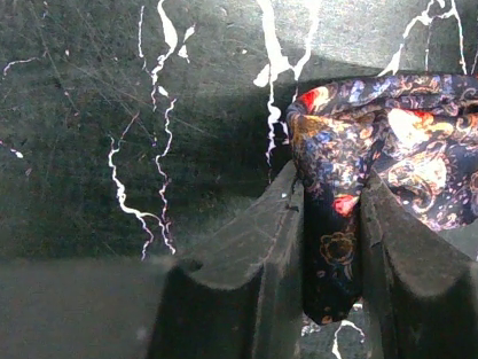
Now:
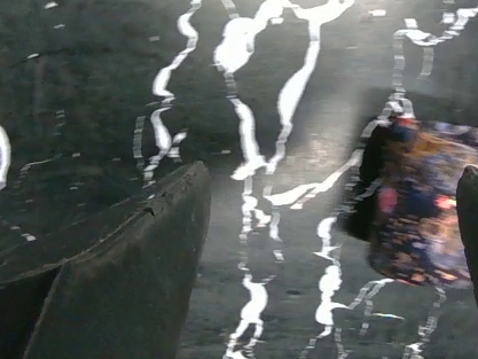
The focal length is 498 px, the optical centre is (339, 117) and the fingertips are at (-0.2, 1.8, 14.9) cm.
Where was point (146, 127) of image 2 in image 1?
[147, 20]
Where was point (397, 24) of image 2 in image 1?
out of view
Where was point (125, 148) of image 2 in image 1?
[124, 45]
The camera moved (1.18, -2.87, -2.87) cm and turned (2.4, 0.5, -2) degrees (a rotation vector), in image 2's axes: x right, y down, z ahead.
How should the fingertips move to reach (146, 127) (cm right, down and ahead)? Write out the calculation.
Match in image 1: (147, 20)
Lens distortion: small
With the camera's turn undone = (147, 20) rotated by (-2.4, -0.5, 2) degrees = (147, 35)
Parallax in y = 35 − 127 = -92 px
Pixels from centre = 35 − 117 = -82 px
Depth = (focal length × move down − pixels from centre × move ahead) / parallax = (498 × (-2.87) − (-82) × (-2.87)) / (-92) = (-1429.26 − 235.34) / (-92) = -1664.6 / (-92) = 18.1 cm
Right of the camera = (x − centre x) × depth / focal length = (146 − 339) × 18.1 / 498 = -7.0 cm
Down from the camera = (y − centre y) × depth / focal length = (127 − 117) × 18.1 / 498 = 0.4 cm
Offset = (right, down, depth) − fingertips = (-7.0, 0.4, 18.1) − (-0.2, 1.8, 14.9) = (-6.8, -1.4, 3.2) cm
Would the fingertips close on that exact spot? no
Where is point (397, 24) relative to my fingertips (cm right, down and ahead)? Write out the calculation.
Match in image 1: out of view, so can't triangulate
Depth by eye ≈ 20.1 cm
Right of the camera = (x − centre x) × depth / focal length = (397 − 339) × 20.1 / 498 = 2.3 cm
Down from the camera = (y − centre y) × depth / focal length = (24 − 117) × 20.1 / 498 = -3.8 cm
Offset = (right, down, depth) − fingertips = (2.3, -3.8, 20.1) − (-0.2, 1.8, 14.9) = (2.5, -5.6, 5.2) cm
Would the fingertips close on that exact spot? no
